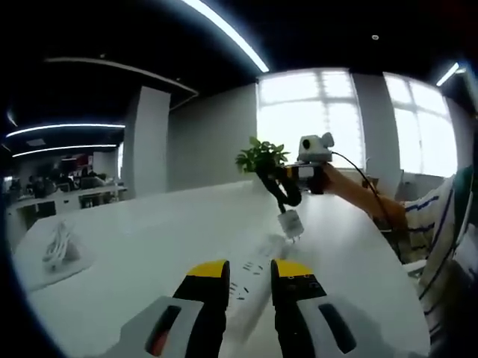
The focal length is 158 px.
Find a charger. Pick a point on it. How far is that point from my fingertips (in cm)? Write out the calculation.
Where the fingertips would meet: pixel (243, 248), depth ~ 12.4 cm
Charger: pixel (291, 224), depth ~ 28.4 cm
Ahead = object depth - fingertip depth = 28.4 - 12.4 = 16.0 cm
Right of the fingertips ~ 8.6 cm
Down from the fingertips ~ 1.9 cm
Distance = sqrt(ahead**2 + right**2 + down**2) = sqrt(16.0**2 + 8.6**2 + 1.9**2) = 18.3 cm
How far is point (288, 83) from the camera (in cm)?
215.0
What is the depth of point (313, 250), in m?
0.26
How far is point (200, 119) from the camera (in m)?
2.95
